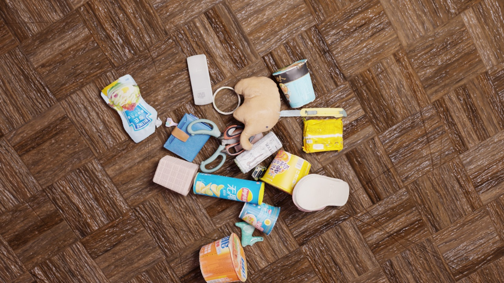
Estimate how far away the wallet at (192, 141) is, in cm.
110.5
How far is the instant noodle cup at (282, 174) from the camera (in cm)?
110.1
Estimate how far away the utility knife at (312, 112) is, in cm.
113.3
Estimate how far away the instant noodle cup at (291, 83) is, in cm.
108.0
